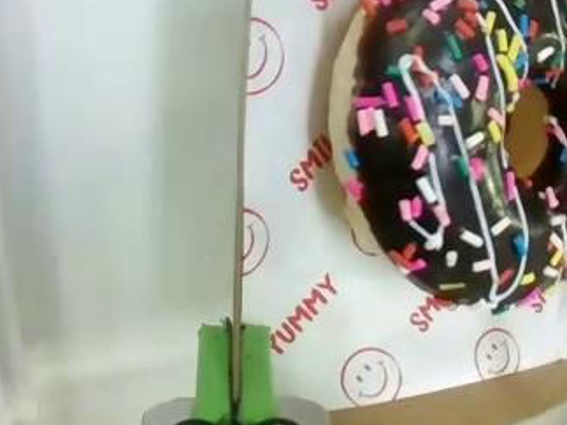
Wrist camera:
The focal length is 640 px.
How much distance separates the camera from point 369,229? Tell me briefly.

Close to 5.6in.

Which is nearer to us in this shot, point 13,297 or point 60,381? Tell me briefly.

Point 13,297 is closer to the camera.

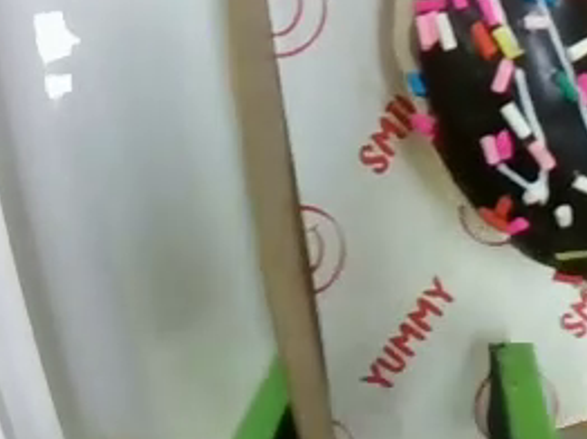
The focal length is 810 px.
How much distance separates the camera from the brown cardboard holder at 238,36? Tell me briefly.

Close to 4.5in.

